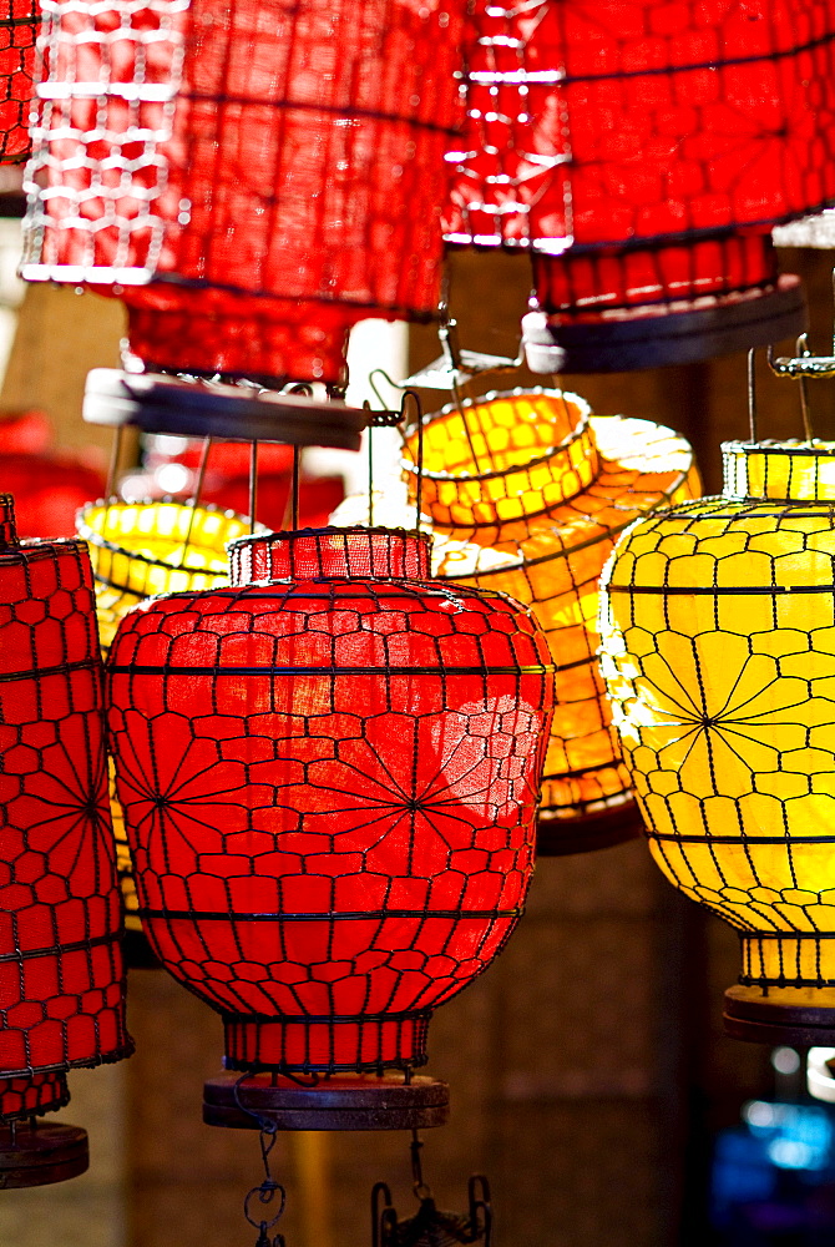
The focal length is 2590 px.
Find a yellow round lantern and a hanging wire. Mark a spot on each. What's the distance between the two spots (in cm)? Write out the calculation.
Yellow round lantern: pixel (550, 558), depth ≈ 157.8 cm
Hanging wire: pixel (196, 495), depth ≈ 167.9 cm
Difference in the image plane ≈ 22.8 cm
Depth difference = 167.9 - 157.8 = 10.1 cm
Straight-line distance = √(difference in the image plane² + depth difference²) = √(22.8² + 10.1²) = 24.9 cm
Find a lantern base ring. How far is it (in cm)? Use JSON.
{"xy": [217, 410], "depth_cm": 128.8}
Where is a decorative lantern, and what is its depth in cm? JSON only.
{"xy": [328, 803], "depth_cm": 132.6}
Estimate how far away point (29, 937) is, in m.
1.402
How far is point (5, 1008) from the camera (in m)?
1.395
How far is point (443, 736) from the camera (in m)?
1.342
